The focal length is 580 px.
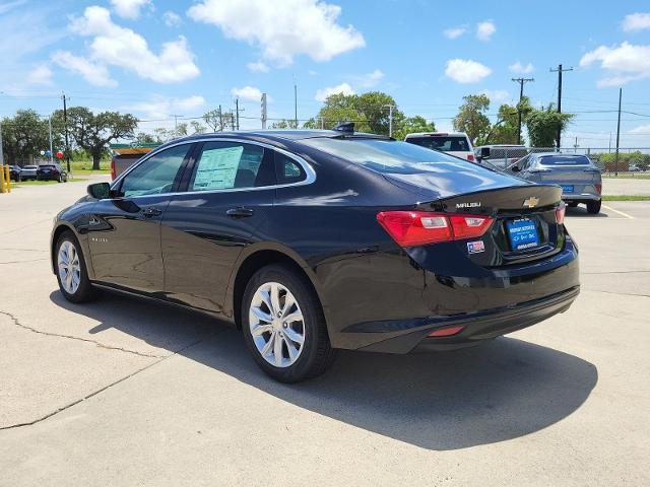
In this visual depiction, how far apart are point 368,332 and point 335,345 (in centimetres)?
24

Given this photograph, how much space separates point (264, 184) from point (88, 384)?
171 cm

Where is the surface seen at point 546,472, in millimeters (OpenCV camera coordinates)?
(1010, 1043, 2658)

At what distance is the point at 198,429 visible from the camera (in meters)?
3.12

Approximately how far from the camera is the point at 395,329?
313cm

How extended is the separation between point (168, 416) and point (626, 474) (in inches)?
91.8

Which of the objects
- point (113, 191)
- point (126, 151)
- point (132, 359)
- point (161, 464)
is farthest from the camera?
point (126, 151)

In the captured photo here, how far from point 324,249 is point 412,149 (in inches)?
58.5

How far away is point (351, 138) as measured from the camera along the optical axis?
14.2ft

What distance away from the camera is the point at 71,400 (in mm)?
3508

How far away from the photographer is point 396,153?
13.6 ft

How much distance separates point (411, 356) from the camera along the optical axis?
424 centimetres

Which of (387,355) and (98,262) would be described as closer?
(387,355)

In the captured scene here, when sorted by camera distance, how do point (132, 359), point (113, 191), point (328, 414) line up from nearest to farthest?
1. point (328, 414)
2. point (132, 359)
3. point (113, 191)

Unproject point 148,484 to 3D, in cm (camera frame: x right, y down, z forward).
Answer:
(-79, 108, 262)

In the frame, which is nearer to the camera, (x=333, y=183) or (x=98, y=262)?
(x=333, y=183)

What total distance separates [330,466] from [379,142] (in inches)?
97.6

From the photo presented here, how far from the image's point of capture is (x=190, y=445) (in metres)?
2.96

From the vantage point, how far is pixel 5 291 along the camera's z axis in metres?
6.31

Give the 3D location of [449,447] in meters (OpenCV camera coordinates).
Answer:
(0.61, 1.01, 2.88)

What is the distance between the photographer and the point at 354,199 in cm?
330

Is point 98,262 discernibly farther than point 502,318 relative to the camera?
Yes

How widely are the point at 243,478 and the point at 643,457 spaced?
1.90 meters
